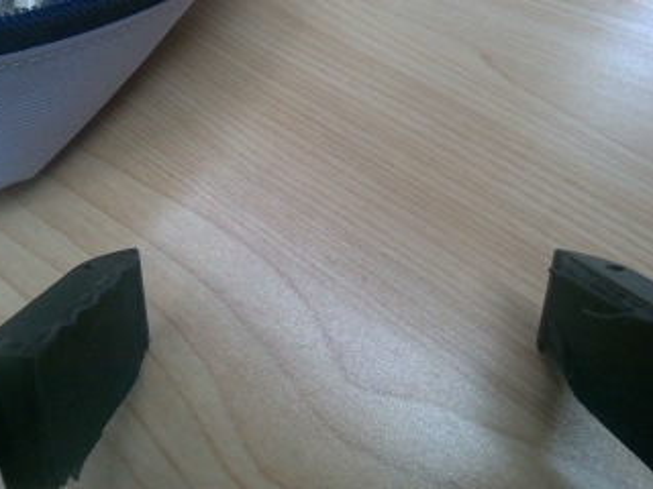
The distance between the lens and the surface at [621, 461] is 3.6 inches.
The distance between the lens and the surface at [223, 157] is 4.8 inches.
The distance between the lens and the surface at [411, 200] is 4.6 inches.
